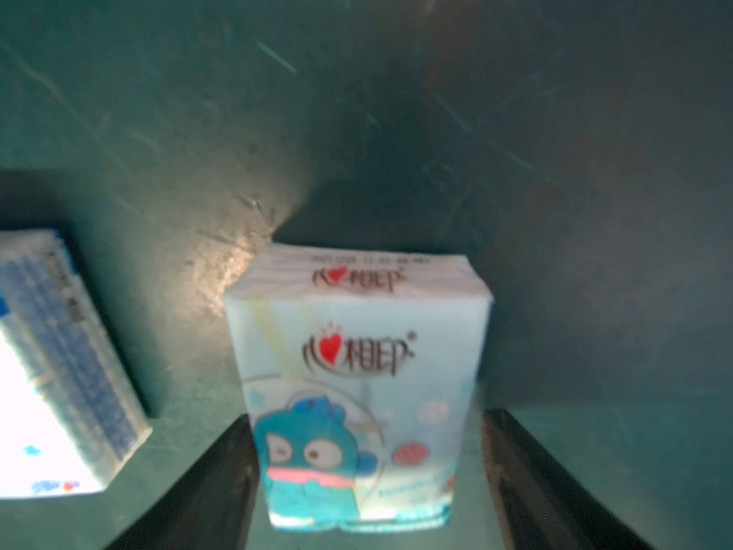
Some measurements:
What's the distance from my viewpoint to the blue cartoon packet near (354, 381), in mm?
65 millimetres.
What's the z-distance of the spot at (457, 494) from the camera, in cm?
12.8 centimetres.
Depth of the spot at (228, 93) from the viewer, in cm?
6.9 centimetres.
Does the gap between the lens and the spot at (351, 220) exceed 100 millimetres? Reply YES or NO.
NO.
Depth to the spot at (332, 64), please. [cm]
6.6 centimetres.
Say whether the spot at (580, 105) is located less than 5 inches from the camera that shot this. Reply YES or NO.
YES.
